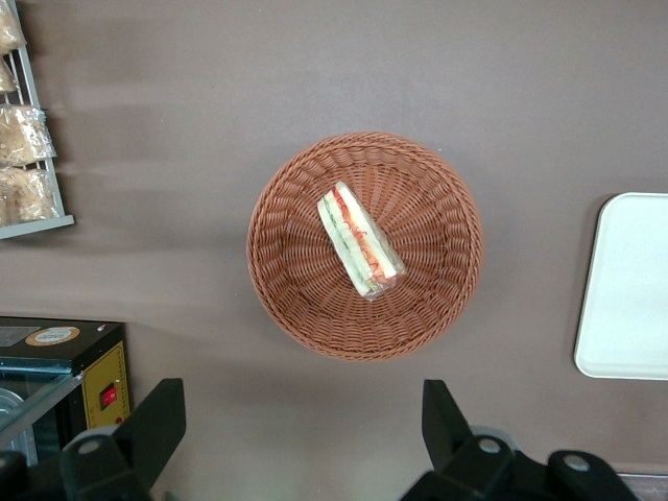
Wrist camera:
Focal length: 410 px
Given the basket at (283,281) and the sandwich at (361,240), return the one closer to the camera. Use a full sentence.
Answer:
Of the basket at (283,281) and the sandwich at (361,240), the one in front from the camera's view is the sandwich.
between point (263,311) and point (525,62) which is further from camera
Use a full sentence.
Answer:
Of point (263,311) and point (525,62), the one farther from the camera is point (263,311).
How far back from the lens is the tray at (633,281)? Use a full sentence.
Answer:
The camera sees the tray at (633,281) at a depth of 55.4 cm.
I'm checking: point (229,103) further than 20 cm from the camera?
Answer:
yes
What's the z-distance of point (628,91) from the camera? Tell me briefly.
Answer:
Point (628,91) sits 50.1 cm from the camera.
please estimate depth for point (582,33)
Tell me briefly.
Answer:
The camera sees point (582,33) at a depth of 48.9 cm.
